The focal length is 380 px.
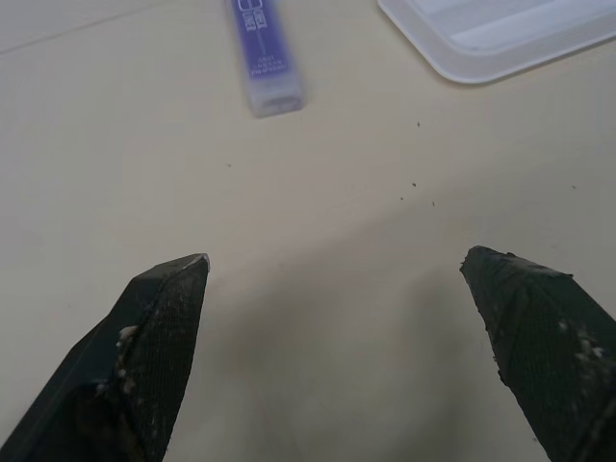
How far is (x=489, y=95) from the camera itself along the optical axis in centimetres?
17.4

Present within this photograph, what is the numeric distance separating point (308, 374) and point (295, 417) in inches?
0.49

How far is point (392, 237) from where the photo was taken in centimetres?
14.3

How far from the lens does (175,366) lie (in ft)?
0.25

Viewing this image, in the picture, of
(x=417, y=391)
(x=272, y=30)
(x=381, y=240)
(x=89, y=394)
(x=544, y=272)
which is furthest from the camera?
(x=272, y=30)

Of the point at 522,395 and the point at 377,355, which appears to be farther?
the point at 377,355

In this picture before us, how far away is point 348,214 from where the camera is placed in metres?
0.15

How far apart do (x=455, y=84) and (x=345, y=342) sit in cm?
13.4

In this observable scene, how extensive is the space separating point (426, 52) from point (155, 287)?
177 millimetres

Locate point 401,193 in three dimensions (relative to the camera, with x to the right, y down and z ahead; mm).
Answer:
(38, -16, 153)

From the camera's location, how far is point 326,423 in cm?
11.0

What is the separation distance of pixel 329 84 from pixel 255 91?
3.8 cm

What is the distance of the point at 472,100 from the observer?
17.3cm

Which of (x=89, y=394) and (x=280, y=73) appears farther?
(x=280, y=73)

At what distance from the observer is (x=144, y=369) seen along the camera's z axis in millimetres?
64

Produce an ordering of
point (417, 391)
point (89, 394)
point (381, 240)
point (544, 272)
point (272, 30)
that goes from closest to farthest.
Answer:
point (89, 394), point (544, 272), point (417, 391), point (381, 240), point (272, 30)

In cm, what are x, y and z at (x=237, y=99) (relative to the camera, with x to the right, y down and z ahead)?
(-3.5, -6.6, 18.8)

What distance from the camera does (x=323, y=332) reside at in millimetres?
124

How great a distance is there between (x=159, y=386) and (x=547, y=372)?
71 millimetres

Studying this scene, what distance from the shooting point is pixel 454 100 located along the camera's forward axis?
0.575 ft

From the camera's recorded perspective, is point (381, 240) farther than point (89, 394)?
Yes

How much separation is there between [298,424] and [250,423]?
14mm

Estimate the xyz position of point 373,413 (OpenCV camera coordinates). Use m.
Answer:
(0.019, 0.052, 0.110)
